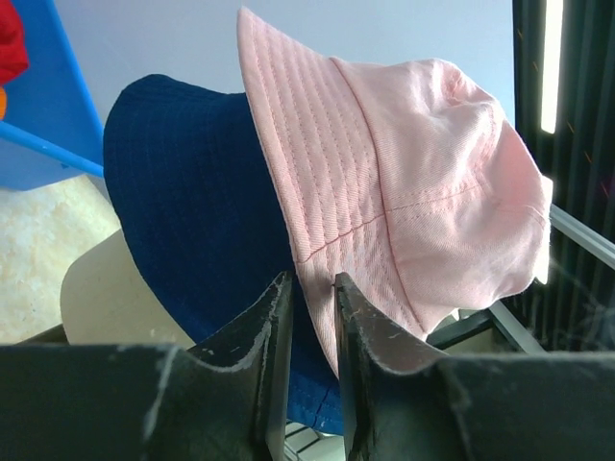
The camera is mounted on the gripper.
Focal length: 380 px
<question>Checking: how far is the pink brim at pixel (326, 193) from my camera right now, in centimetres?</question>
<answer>15.2cm</answer>
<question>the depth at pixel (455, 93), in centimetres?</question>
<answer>20.5cm</answer>
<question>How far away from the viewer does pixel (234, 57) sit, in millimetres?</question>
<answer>721mm</answer>
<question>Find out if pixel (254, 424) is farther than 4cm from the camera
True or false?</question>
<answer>true</answer>
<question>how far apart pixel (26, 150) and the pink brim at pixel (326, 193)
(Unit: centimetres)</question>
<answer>40.5cm</answer>
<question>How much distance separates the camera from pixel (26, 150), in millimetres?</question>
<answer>399mm</answer>
